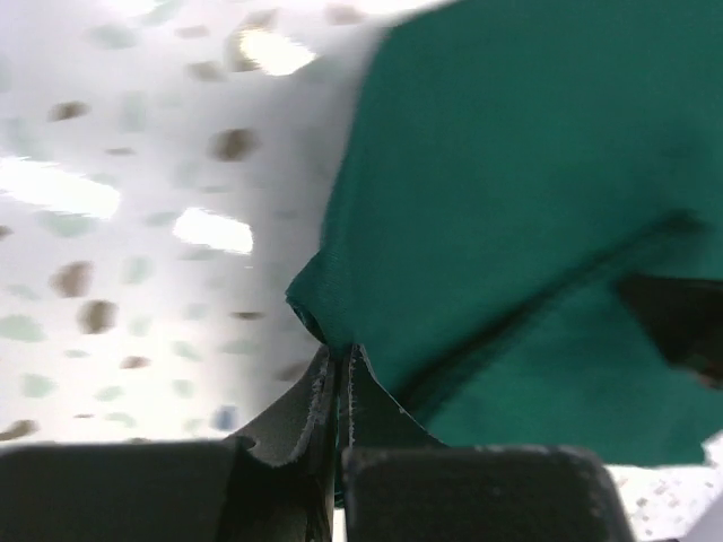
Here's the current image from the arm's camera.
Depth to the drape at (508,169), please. around 0.271 m
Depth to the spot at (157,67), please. around 0.183 m
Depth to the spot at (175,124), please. around 0.195 m
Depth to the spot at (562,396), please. around 0.365 m
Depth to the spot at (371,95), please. around 0.220 m
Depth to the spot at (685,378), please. around 0.461 m
